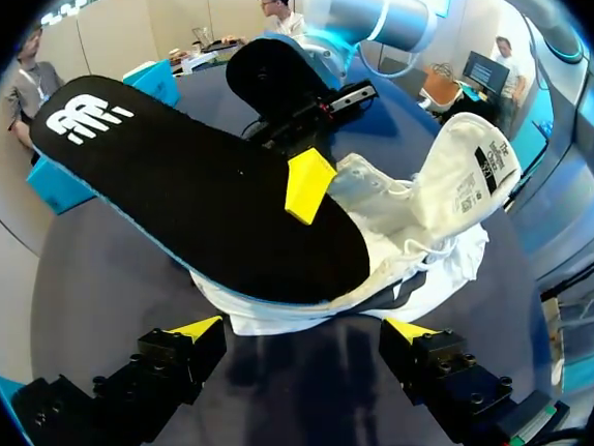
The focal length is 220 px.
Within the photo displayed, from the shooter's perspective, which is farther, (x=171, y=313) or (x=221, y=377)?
(x=171, y=313)

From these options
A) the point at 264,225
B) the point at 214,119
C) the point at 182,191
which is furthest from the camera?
the point at 214,119

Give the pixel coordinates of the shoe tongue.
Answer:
(452, 186)

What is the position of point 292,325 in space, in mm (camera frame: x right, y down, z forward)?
(-4, 89, 177)

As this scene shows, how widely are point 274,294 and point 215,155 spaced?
0.072 meters

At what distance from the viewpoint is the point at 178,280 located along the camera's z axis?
0.211 meters

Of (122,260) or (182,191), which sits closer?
(182,191)

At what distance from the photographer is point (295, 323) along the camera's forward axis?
17.5cm

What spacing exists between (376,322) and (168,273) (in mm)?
230

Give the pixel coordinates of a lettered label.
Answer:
(488, 170)

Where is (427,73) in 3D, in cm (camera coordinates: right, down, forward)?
(81.3, -97.1, 96.5)

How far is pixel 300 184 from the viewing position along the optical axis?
0.400 feet

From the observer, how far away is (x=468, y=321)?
174 millimetres

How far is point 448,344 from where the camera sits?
5.5 centimetres

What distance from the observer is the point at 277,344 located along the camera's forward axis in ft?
0.582

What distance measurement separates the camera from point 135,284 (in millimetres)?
206

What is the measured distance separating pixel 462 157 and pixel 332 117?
0.338 feet

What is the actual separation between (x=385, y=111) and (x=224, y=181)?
453mm

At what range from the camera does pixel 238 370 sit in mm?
162
